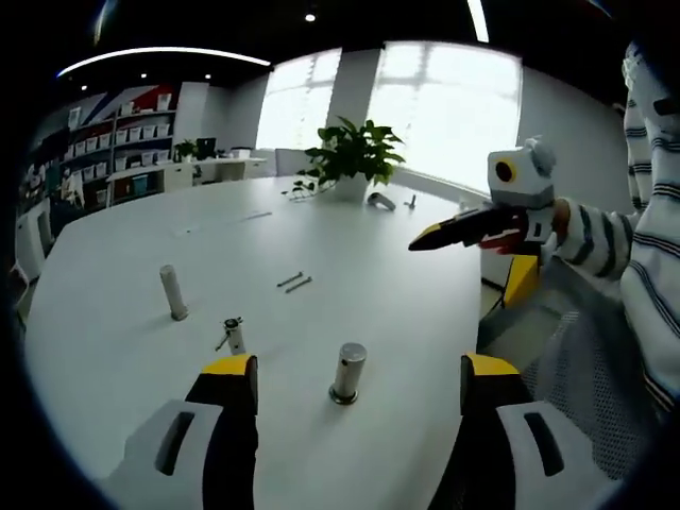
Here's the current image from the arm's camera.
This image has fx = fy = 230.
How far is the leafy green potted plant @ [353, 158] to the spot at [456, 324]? ~747 mm.
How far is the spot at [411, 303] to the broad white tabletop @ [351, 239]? ~243 mm.
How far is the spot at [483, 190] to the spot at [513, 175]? ~2321 mm.
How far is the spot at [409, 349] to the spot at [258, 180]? ~1183 mm.
